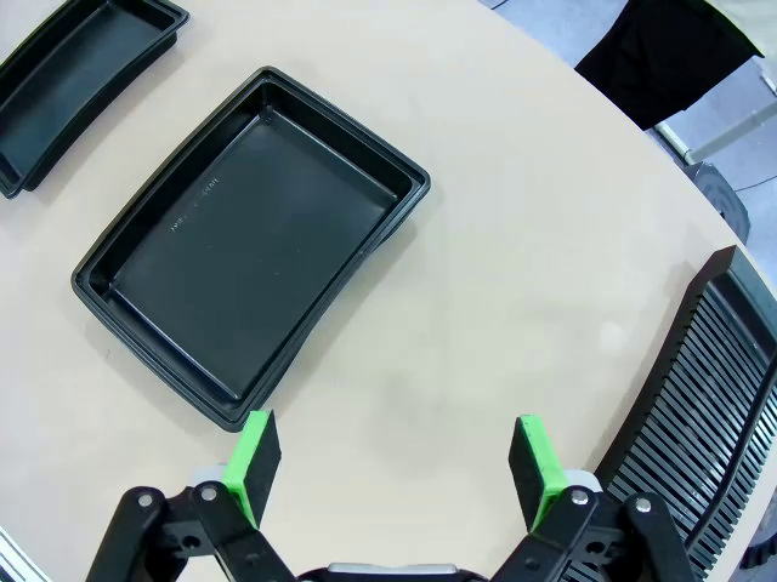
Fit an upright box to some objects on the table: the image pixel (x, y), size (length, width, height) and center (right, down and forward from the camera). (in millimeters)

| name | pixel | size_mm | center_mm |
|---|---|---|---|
| black plastic tray | [217, 272] | [190, 138, 31] | [-84, -35, 249] |

